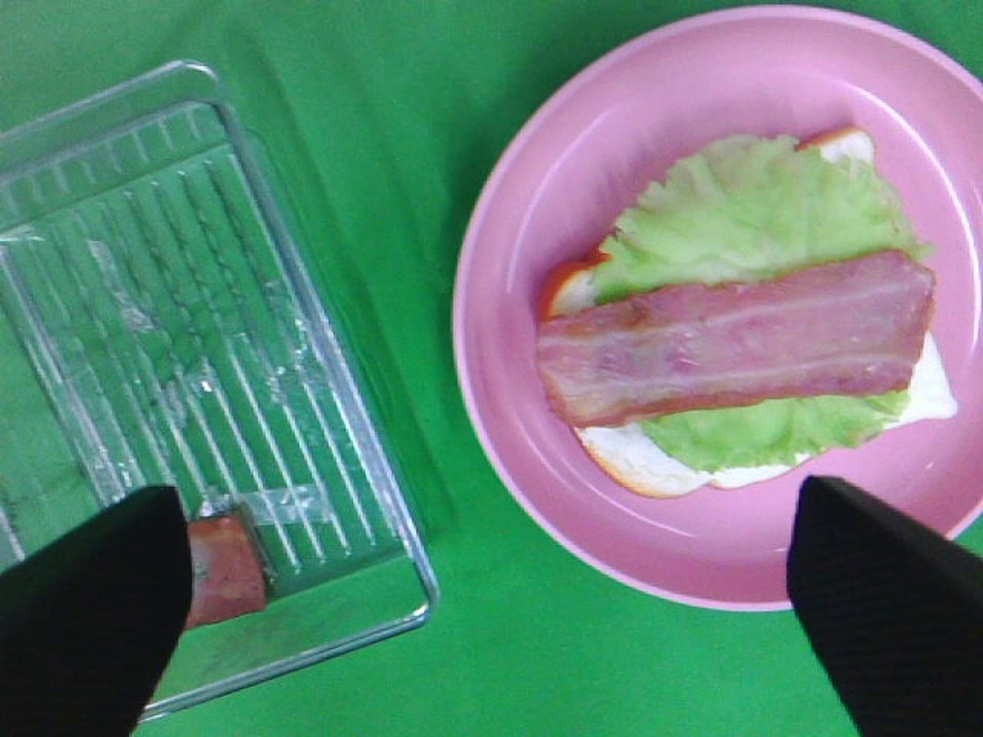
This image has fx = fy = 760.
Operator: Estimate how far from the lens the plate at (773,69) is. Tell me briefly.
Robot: Around 10.4 in.
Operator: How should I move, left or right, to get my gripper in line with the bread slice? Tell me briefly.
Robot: Hmm, right.
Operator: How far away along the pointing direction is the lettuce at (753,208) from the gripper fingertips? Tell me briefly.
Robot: Looks like 6.1 in.
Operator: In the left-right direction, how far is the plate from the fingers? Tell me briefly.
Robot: It's 4.0 in to the right.
